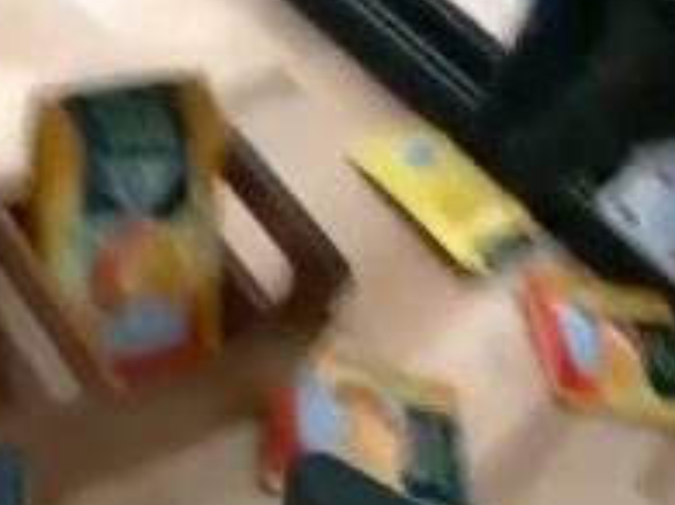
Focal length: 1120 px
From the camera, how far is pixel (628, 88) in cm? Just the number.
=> 34.9
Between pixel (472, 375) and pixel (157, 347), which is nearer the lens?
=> pixel (157, 347)
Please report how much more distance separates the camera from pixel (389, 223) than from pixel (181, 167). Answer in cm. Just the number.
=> 14.4
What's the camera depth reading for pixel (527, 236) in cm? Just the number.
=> 51.9
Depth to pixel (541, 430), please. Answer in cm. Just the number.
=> 43.5
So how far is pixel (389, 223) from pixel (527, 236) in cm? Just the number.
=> 7.5
